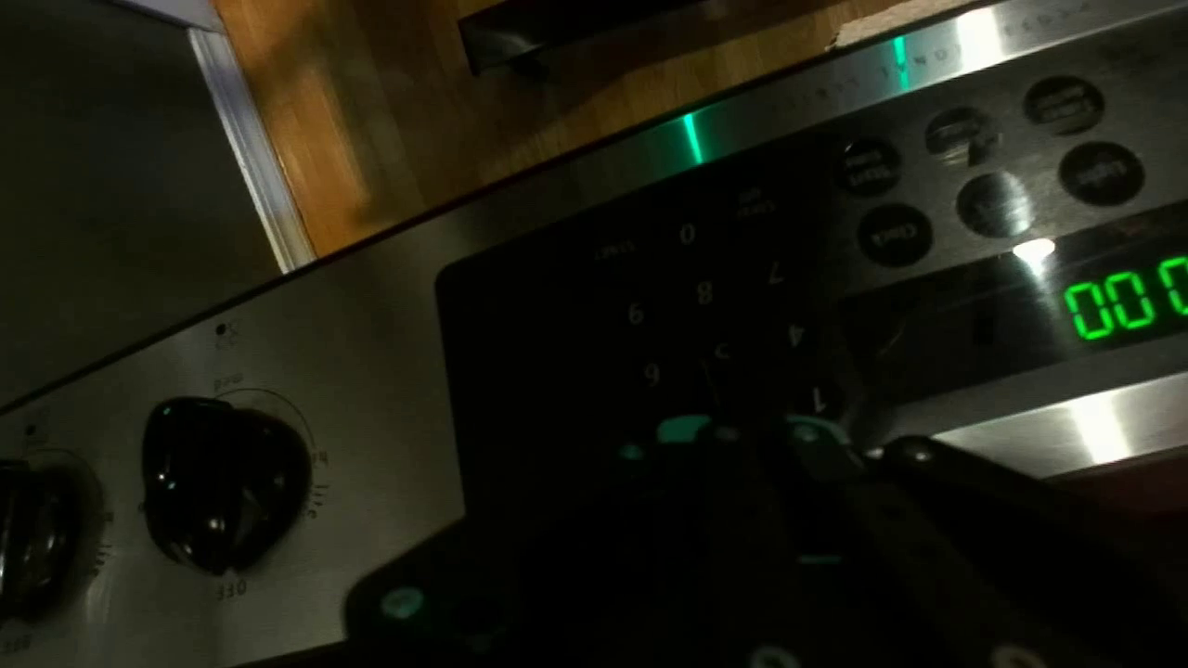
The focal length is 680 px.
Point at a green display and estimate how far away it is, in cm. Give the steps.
Pixel: (1111, 302)
Endpoints: (1124, 271), (1139, 329)
Span in the image = sqrt((1139 - 1124)^2 + (329 - 271)^2) = 60 px
True span ≈ 1.4 cm
Distance from the camera = focal length * true span / span in the image = 680 * 1.4 / 60 = 15.9 cm
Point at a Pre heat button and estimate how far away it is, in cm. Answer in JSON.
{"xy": [893, 228], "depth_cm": 17.9}
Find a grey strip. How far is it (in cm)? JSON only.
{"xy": [262, 170], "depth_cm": 104.6}
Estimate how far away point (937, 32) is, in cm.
19.2
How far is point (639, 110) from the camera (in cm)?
101.2
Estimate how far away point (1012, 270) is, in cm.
16.9
